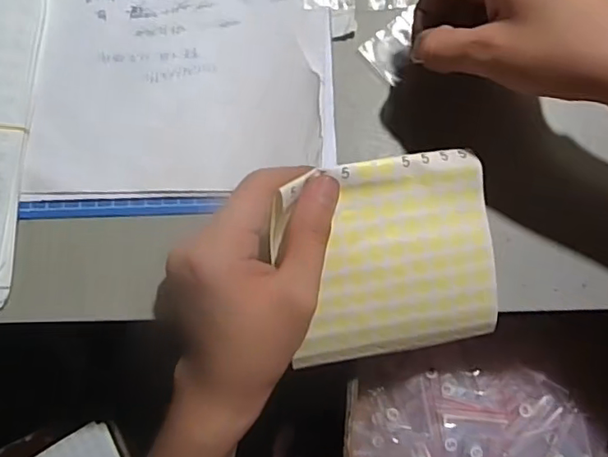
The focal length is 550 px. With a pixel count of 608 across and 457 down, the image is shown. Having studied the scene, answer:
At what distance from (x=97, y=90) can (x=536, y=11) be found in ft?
0.827

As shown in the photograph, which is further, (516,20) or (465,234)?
(465,234)

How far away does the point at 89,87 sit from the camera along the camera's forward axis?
34.4cm

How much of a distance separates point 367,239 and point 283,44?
0.136m

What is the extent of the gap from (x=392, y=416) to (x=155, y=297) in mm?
231

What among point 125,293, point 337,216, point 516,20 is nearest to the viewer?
point 516,20

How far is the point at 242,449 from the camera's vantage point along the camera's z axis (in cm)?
51.2

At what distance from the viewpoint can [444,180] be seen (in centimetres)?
30.8

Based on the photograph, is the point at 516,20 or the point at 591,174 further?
the point at 591,174

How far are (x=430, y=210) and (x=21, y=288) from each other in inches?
9.61

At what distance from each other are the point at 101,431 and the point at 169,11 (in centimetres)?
44.8

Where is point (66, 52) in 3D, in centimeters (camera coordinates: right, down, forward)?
(-14.8, -11.0, 34.5)

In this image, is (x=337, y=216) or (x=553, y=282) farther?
(x=553, y=282)

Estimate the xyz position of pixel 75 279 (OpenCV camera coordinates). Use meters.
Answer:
(-0.138, 0.031, 0.334)

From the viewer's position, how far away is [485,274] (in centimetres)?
32.1

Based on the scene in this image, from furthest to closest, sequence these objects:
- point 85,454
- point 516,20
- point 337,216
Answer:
point 85,454 > point 337,216 > point 516,20

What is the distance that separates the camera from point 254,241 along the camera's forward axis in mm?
269

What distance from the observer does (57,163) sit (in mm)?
338

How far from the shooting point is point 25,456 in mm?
595

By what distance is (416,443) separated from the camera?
17.55 inches

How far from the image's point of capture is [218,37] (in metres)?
0.350

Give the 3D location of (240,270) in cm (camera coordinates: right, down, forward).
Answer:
(-3.0, 2.0, 26.4)

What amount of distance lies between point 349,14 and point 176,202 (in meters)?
0.162
